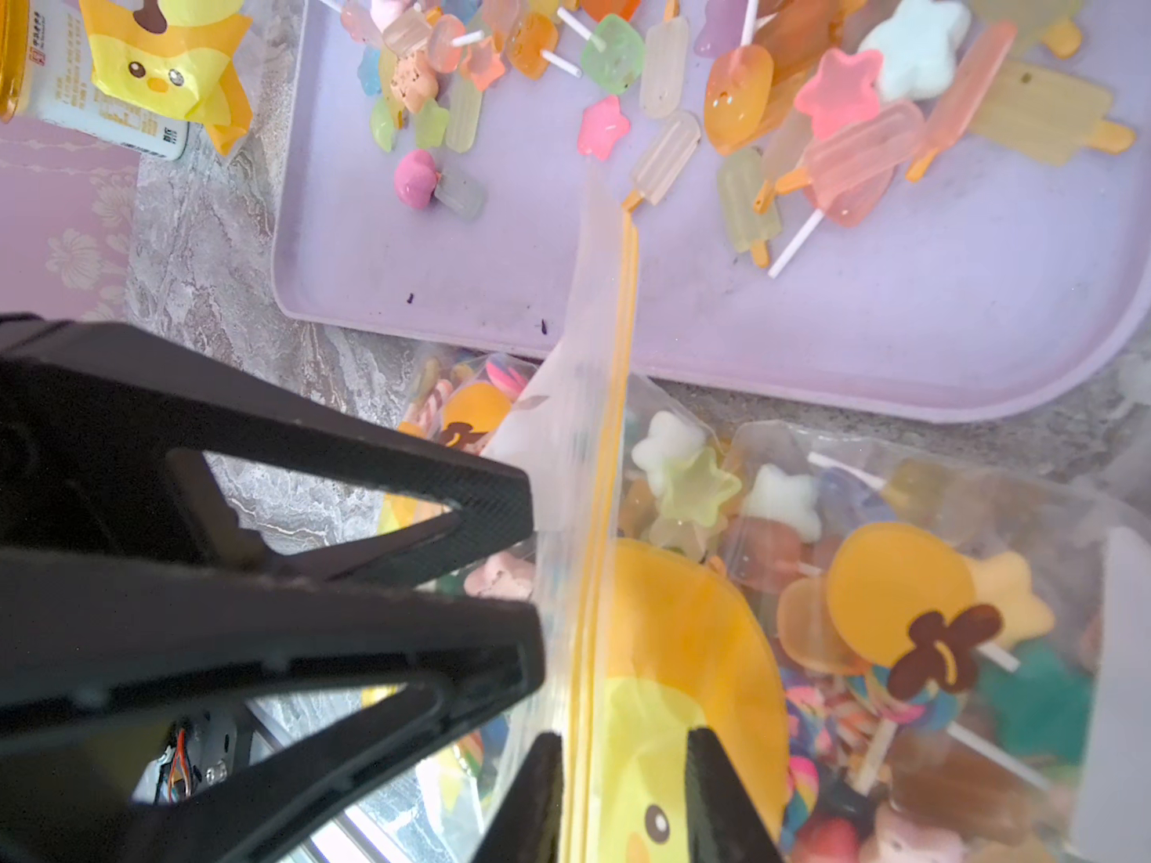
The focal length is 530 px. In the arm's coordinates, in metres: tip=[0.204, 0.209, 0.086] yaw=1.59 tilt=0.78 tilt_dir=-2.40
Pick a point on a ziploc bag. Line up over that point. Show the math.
Ziploc bag: pixel (1032, 706)
Spot straight below the gripper: (694, 709)
Gap right in the picture ≈ 0.064 m
Gap up in the picture ≈ 0.004 m
Picture right, in the arm's axes = (cos(yaw), sin(yaw)) = (cos(1.59), sin(1.59)) = (-0.019, 1.000)
Picture up, in the arm's axes = (-sin(yaw), cos(yaw)) = (-1.000, -0.019)
Move = gap right · picture right + gap up · picture up = 0.064 · (-0.019, 1.000) + 0.004 · (-1.000, -0.019) = (-0.005, 0.064) m
Target = tip + move = (0.204, 0.209) + (-0.005, 0.064) = (0.199, 0.273) m
Length of the move = √((-0.005)² + 0.064²) = 0.064 m
Already lined up (within 0.02 m)? 0.064 ≥ 0.02, so no
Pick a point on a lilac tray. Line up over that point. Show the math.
Lilac tray: pixel (948, 311)
Spot straight below the gripper: (694, 709)
Gap right in the picture ≈ 0.052 m
Gap up in the picture ≈ 0.090 m
Picture right, in the arm's axes = (cos(yaw), sin(yaw)) = (cos(1.59), sin(1.59)) = (-0.019, 1.000)
Picture up, in the arm's axes = (-sin(yaw), cos(yaw)) = (-1.000, -0.019)
Move = gap right · picture right + gap up · picture up = 0.052 · (-0.019, 1.000) + 0.090 · (-1.000, -0.019) = (-0.091, 0.050) m
Target = tip + move = (0.204, 0.209) + (-0.091, 0.050) = (0.113, 0.259) m
Length of the move = √((-0.091)² + 0.050²) = 0.104 m
Already lined up (within 0.02 m)? 0.104 ≥ 0.02, so no
